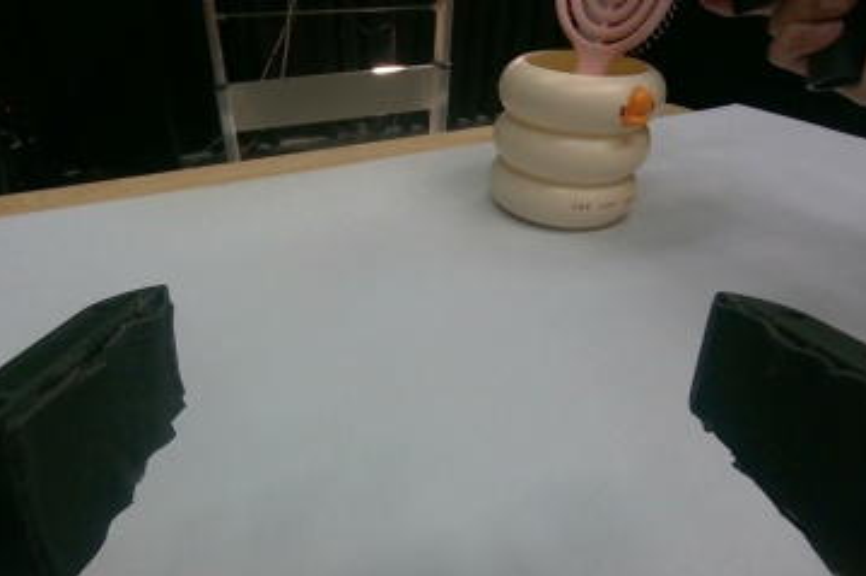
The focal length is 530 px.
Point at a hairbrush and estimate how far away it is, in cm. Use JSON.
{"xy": [609, 25], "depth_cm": 30.7}
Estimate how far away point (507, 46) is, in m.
2.080
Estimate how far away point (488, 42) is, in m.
2.048
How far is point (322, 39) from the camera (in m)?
1.794
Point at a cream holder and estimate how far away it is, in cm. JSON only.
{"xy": [572, 138], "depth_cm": 31.9}
